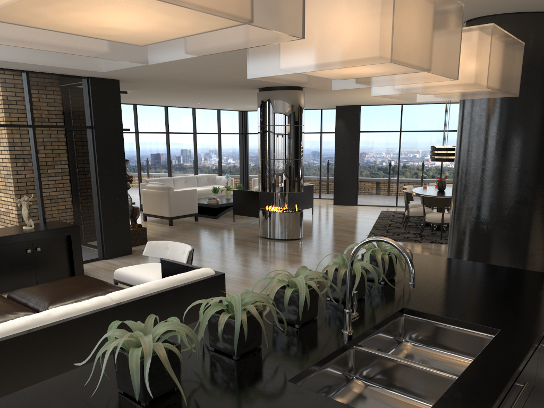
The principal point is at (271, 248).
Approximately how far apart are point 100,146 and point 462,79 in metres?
6.12

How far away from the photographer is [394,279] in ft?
8.61

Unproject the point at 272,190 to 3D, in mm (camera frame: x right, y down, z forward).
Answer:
(15, -1070, 8582)

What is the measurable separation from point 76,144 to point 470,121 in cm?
546

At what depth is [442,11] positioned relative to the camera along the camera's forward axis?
1518 millimetres

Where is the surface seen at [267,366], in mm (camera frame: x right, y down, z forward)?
(-16, 408, 1629)

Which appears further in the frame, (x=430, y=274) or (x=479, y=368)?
(x=430, y=274)

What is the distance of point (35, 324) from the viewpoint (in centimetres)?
281

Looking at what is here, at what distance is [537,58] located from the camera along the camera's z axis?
3503mm

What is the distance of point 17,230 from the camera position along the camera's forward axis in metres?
5.87

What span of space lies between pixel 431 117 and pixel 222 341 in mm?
12005

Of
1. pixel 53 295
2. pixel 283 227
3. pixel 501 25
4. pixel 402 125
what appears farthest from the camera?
pixel 402 125

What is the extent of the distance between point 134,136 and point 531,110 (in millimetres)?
10313

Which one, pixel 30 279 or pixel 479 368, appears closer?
pixel 479 368

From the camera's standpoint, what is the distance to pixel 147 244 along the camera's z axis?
553 centimetres

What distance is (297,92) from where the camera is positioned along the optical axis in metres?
8.15

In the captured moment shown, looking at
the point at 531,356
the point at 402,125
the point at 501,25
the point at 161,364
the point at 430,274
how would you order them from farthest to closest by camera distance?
the point at 402,125 → the point at 501,25 → the point at 430,274 → the point at 531,356 → the point at 161,364

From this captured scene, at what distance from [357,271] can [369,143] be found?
1135 centimetres

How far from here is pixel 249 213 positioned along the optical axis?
408 inches

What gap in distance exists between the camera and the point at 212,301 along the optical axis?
1.72m

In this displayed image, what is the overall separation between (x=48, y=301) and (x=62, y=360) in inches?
53.9

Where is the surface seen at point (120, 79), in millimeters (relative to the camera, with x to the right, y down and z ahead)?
(-2317, -2582, 7165)
